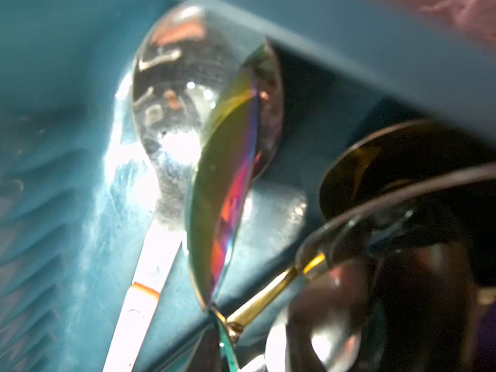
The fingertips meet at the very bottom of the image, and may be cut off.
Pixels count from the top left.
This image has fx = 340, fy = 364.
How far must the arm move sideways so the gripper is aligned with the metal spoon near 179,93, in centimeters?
Close to 1.9 centimeters left.
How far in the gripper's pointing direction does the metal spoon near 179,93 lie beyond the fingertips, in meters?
It's 0.021 meters.
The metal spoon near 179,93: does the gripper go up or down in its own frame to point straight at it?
Move the gripper up.
